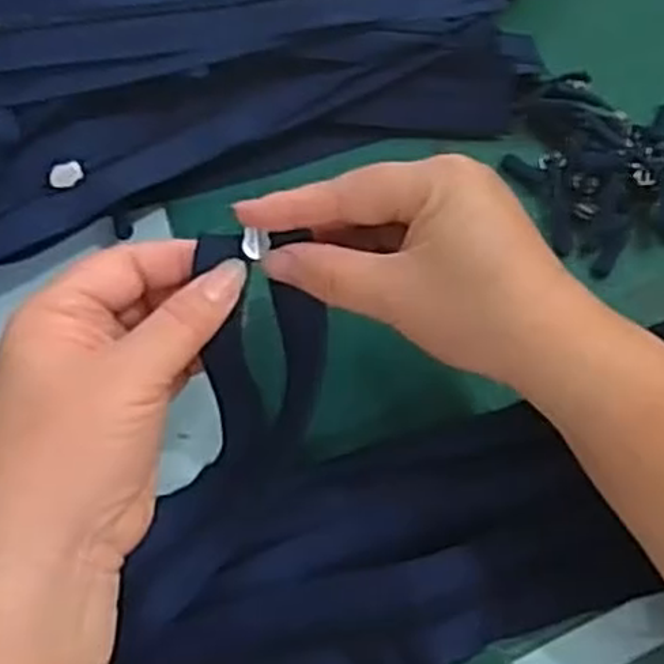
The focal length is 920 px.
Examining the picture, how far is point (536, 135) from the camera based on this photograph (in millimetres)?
442

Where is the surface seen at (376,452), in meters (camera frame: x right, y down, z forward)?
(0.020, 0.047, 0.378)

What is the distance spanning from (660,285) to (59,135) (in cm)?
27.4

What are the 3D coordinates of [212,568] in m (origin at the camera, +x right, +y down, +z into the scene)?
(-0.041, 0.087, 0.373)

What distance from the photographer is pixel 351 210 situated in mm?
336

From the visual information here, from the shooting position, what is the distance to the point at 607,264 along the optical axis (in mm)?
414

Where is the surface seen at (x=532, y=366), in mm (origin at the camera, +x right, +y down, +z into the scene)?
(69, 12, 311)

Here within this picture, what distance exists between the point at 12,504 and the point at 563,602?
20.2cm

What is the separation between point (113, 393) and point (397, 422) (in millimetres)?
122

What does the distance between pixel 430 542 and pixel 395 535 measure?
1.4 cm

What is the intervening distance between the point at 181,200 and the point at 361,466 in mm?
166

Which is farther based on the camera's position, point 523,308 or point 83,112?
point 83,112

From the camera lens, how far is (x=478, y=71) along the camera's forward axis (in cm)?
44.3

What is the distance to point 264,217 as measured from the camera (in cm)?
35.3

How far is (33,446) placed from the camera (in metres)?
0.319

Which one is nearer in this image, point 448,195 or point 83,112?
point 448,195

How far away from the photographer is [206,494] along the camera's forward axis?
40.1cm

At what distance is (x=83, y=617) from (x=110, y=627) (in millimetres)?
18

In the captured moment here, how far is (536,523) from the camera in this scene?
1.214 feet

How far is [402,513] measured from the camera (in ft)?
1.200
